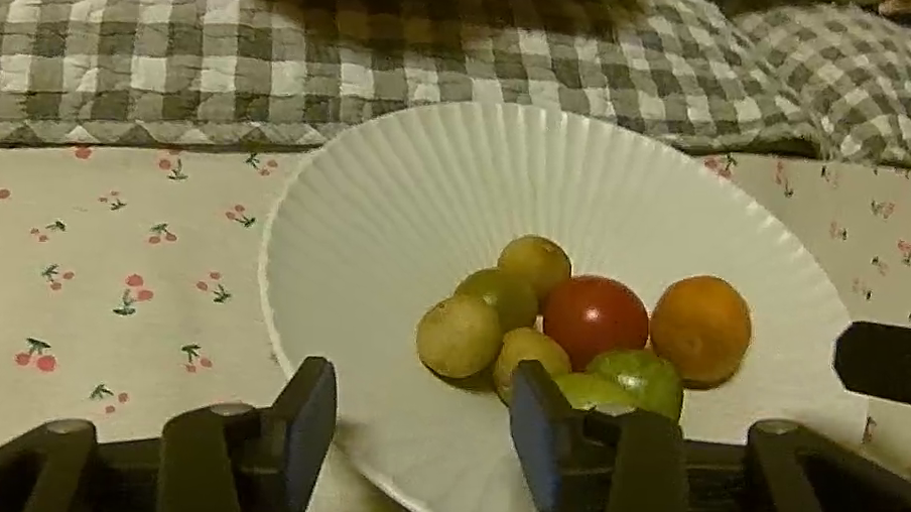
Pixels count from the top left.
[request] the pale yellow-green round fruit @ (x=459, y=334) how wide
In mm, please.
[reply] The pale yellow-green round fruit @ (x=459, y=334): about 27 mm.
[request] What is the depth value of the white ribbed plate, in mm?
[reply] It's about 283 mm away.
